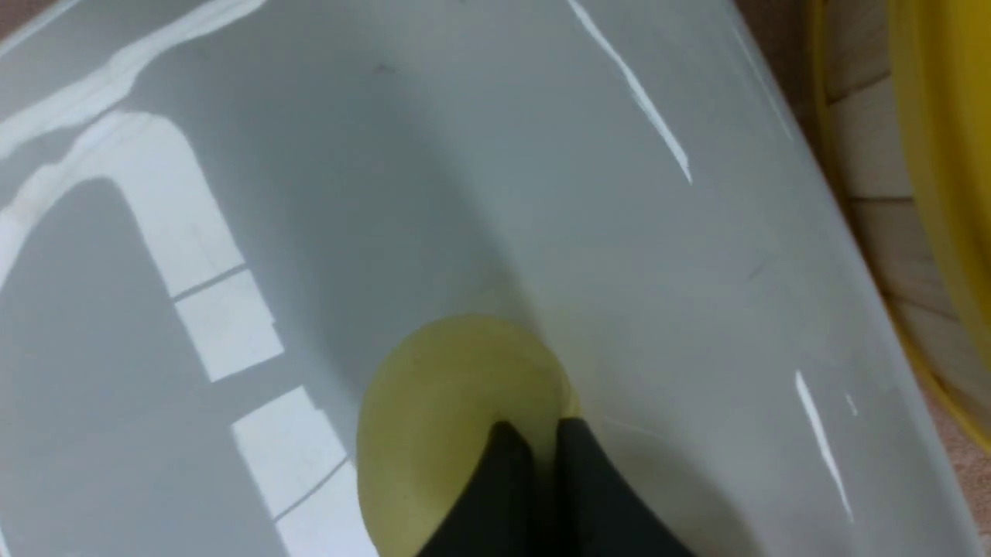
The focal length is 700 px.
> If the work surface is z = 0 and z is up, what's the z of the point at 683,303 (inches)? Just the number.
0.0
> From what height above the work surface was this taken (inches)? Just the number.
6.0
